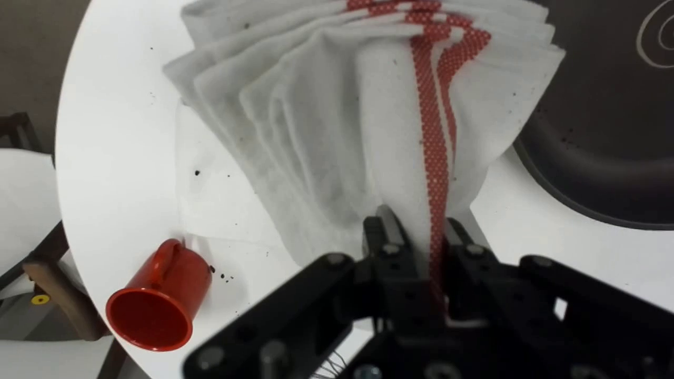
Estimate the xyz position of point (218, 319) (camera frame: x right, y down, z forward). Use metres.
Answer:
(-0.159, 0.171, 0.513)

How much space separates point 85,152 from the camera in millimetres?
405

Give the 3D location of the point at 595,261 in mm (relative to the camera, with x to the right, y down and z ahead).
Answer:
(287, 79, 431)

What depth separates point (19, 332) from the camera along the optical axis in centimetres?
89.0

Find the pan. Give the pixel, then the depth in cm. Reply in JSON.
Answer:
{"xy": [594, 183], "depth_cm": 35.9}

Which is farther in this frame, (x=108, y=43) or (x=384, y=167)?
(x=108, y=43)

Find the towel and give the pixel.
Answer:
(326,120)

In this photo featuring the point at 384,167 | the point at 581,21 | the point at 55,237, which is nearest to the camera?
the point at 384,167

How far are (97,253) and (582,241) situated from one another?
56.0 centimetres

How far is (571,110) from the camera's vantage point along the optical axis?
1.137 ft

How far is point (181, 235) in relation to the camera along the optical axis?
0.449 metres

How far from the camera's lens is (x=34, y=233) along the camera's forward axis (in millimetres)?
850

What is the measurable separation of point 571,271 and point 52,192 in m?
0.946

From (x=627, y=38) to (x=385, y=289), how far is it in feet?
1.138

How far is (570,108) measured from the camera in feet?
1.133

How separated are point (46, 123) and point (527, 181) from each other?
4.349 ft

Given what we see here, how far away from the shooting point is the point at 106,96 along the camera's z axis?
0.374 m

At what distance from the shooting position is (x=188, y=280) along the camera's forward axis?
0.426 m
